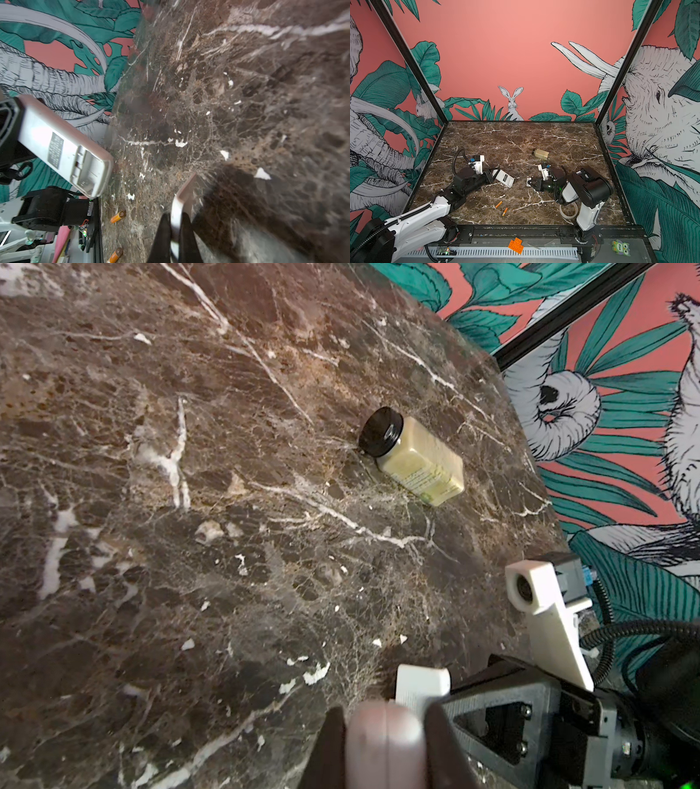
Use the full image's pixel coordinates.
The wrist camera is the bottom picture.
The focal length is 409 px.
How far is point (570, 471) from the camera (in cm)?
76.4
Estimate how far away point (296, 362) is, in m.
0.355
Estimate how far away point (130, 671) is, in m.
0.183
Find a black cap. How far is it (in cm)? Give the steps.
Location: (382, 432)
Opposite edges: (370, 455), (392, 409)
Size in the image = √((392 − 370)² + (455 − 409)²) = 51 px
Real size ≈ 4.2 cm
Distance = focal length × real size ÷ size in the image = 409 × 4.2 ÷ 51 = 33.7 cm
